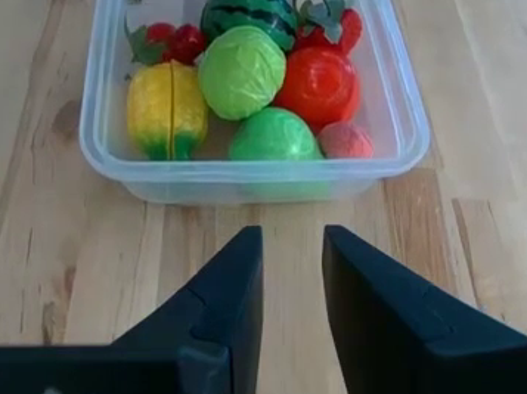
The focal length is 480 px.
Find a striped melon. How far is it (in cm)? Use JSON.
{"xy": [250, 2], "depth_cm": 28.9}
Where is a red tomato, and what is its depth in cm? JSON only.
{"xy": [319, 95], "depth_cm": 28.4}
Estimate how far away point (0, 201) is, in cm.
27.5
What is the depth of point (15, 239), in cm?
26.4
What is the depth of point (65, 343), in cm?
23.9
